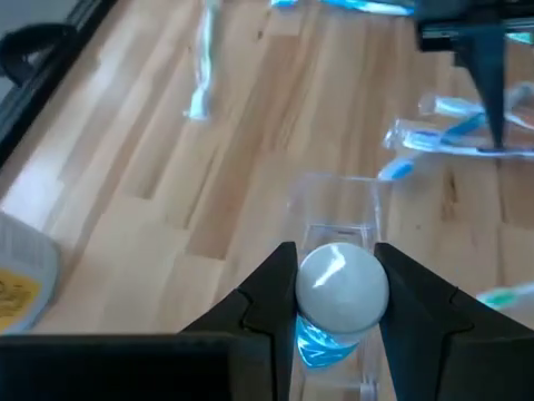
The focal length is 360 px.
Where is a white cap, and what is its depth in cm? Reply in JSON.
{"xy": [340, 280], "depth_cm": 8.4}
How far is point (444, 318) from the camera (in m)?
0.064
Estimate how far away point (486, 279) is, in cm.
28.0
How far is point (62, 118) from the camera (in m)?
0.405
